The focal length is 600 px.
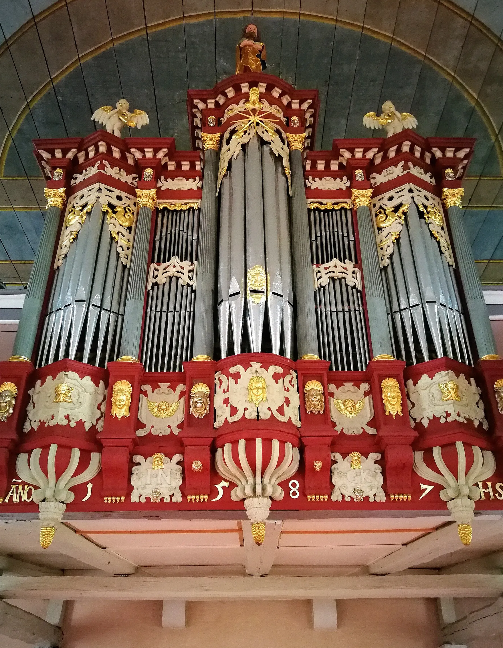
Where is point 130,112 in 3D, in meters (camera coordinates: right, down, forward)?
(-1.50, -2.61, 7.41)

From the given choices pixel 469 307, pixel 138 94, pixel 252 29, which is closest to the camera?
pixel 469 307

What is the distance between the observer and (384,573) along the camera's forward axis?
6655 millimetres

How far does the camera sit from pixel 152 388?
15.4 ft

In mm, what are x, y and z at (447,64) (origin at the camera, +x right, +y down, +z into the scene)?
(2750, -3641, 8347)

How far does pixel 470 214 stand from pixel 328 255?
200 inches

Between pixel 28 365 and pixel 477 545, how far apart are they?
462cm

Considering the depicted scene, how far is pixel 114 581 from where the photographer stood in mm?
6225

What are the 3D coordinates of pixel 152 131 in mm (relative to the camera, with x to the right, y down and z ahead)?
(-1494, -2897, 9031)

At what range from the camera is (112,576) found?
6383 millimetres

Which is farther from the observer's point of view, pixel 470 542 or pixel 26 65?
pixel 26 65

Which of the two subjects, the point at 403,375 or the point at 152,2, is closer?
the point at 403,375

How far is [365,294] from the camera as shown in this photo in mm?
5207

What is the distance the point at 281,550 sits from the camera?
6.17m

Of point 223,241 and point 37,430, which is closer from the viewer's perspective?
point 37,430

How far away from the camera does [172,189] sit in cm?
605

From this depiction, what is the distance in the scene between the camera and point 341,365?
4917 mm

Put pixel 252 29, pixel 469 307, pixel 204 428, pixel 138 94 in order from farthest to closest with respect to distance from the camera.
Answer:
pixel 138 94 > pixel 252 29 > pixel 469 307 > pixel 204 428

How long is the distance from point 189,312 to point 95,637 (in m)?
4.60

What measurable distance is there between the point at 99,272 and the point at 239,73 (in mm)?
2916

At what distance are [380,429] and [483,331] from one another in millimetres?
1340

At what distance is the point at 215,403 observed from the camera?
14.5ft

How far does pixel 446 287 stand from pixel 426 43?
4.71m
